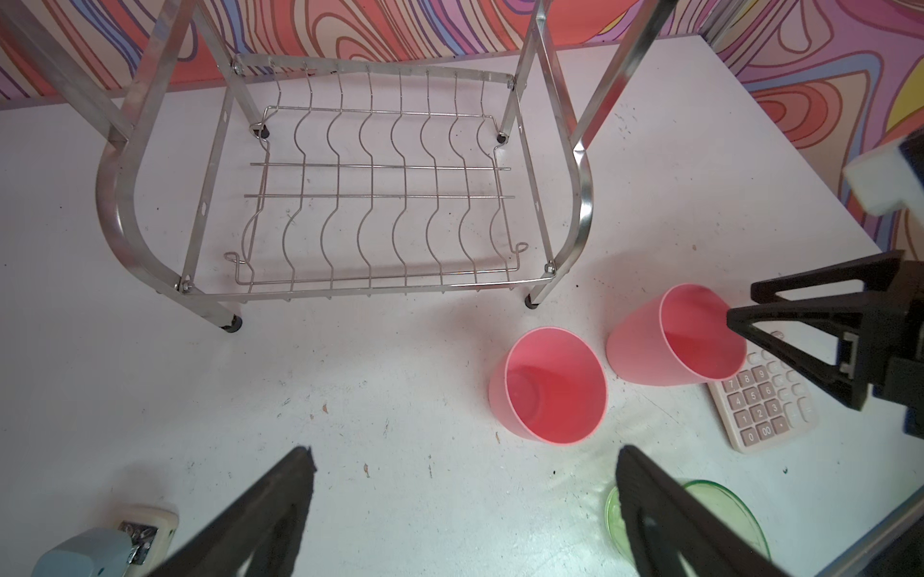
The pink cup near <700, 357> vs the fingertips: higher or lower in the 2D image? Higher.
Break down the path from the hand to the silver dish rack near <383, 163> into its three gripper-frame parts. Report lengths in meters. Left: 0.098 metres, up: 0.032 metres, forward: 0.372 metres.
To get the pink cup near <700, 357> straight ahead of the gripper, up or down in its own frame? Down.
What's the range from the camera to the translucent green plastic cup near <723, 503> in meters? About 0.242 metres.
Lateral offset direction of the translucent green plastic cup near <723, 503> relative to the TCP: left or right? Right.
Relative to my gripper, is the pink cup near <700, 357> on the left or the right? Right.
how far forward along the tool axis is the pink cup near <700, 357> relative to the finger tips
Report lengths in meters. About 0.171 metres.
